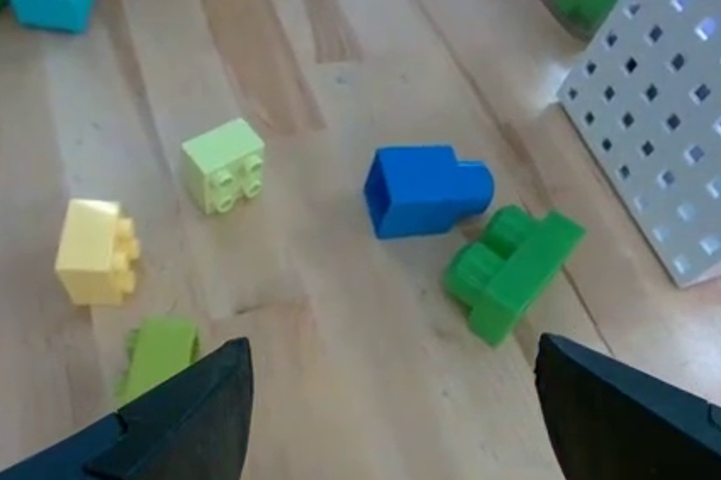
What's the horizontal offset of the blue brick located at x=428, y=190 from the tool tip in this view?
Right by 0.022 m
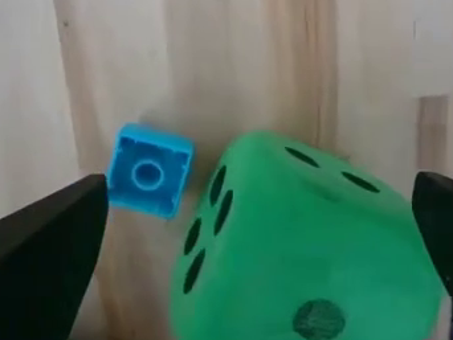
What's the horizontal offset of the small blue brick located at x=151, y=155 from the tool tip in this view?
Left by 0.041 m
